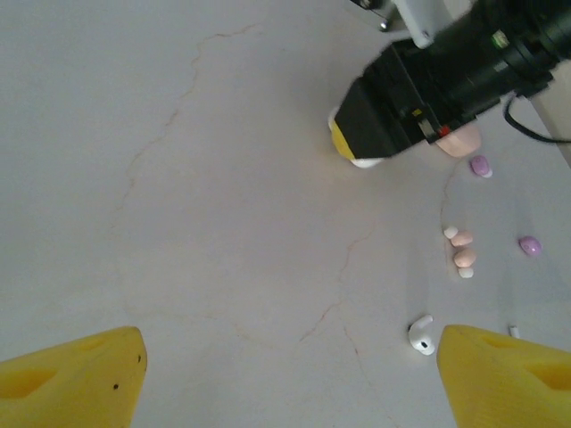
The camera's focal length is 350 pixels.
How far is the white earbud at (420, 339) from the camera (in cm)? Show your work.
Physical span: about 2.6 cm
Endpoints: (419, 318), (422, 353)
Span in pixels = sqrt((422 - 419)^2 + (353 - 318)^2) = 35 px
Depth = focal length * physical span / span in pixels = 350 * 2.6 / 35 = 26.0 cm
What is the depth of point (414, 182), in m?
0.336
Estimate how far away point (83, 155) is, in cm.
21.7
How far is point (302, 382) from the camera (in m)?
0.222
